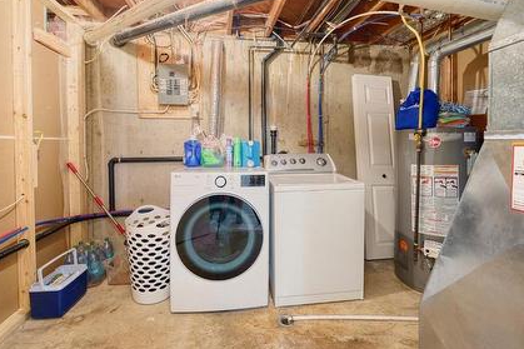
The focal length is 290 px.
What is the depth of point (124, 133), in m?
2.797
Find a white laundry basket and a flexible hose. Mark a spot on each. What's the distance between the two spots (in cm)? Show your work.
White laundry basket: at (149, 253), depth ≈ 204.5 cm
Flexible hose: at (343, 317), depth ≈ 184.0 cm
Difference in the image plane ≈ 135.5 cm
Depth difference = 204.5 - 184.0 = 20.5 cm
Distance = √(difference in the image plane² + depth difference²) = √(135.5² + 20.5²) = 137.0 cm
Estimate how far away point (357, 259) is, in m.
2.042
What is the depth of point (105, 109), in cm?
274.6
